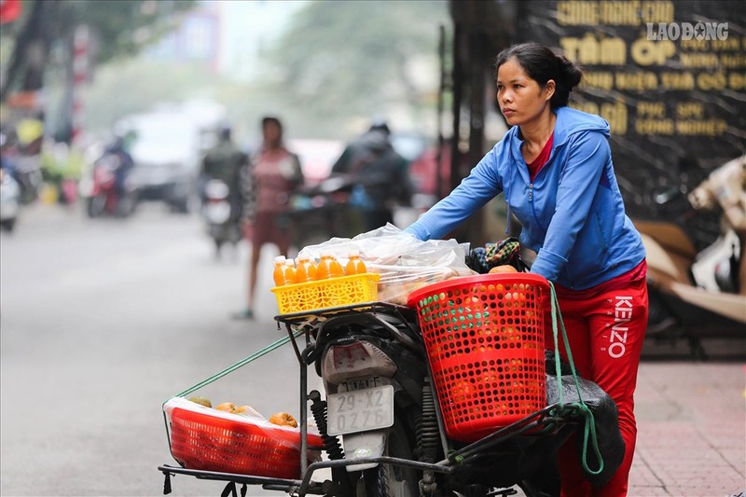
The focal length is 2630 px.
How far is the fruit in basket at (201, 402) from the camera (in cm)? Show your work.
Opposite edges: (189, 398), (212, 406)
Physical size ≈ 8.3 cm
Apparent size = √((212 − 189)² + (406 − 398)²) = 24 px
Distance = focal length × physical size ÷ apparent size = 2630 × 8.3 ÷ 24 = 909.5 cm
